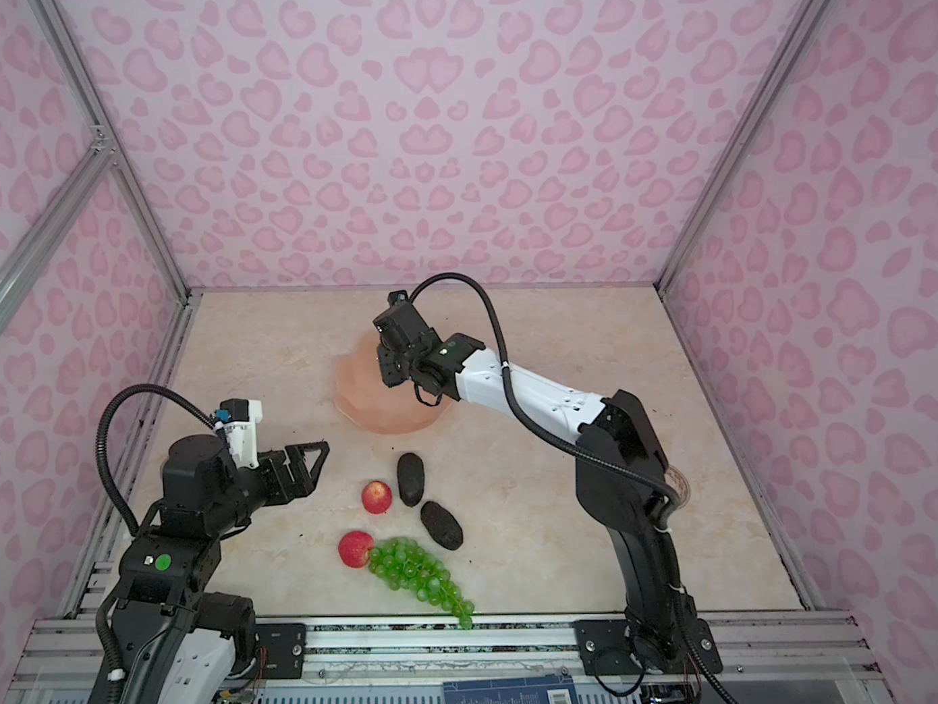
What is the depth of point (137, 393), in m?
0.569
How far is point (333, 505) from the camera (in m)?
0.897
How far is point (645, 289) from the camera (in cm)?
124.4
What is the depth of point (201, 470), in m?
0.540
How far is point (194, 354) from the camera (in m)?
1.128
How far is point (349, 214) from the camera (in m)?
1.116
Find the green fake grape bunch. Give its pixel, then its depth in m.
(398, 561), 0.794 m
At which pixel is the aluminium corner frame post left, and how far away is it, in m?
(160, 235), 1.132 m
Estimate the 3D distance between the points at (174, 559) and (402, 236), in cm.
82.5
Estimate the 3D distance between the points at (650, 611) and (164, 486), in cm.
60.0
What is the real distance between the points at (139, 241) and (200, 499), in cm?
76.2
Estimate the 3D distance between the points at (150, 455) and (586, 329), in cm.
95.6
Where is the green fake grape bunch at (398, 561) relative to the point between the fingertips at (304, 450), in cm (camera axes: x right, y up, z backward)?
13.8, -18.7, -5.2
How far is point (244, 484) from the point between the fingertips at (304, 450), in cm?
13.0
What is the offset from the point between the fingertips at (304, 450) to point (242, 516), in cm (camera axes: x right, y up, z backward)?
-5.1, -4.8, 13.1
